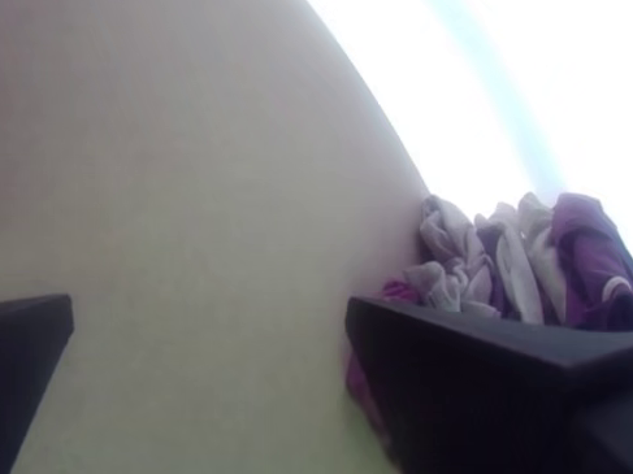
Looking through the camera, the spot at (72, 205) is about 12.9cm away.
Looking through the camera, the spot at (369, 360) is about 10.3cm away.
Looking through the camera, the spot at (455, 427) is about 7.2cm away.
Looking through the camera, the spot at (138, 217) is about 14.9cm away.
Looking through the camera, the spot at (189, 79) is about 19.6cm away.
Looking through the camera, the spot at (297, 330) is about 19.6cm away.
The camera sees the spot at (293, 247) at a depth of 21.5cm.
